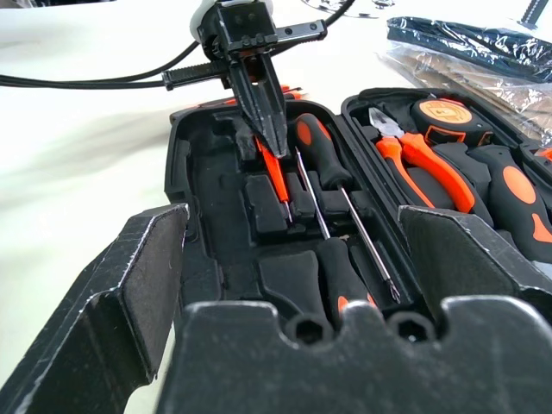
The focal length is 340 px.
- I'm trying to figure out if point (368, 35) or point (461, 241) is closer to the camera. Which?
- The closer one is point (461, 241).
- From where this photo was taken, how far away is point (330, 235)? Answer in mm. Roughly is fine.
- Depth: 223 millimetres.
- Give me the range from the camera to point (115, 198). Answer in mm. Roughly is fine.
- Maybe 260 millimetres.
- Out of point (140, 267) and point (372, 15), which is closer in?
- Pretty sure it's point (140, 267).
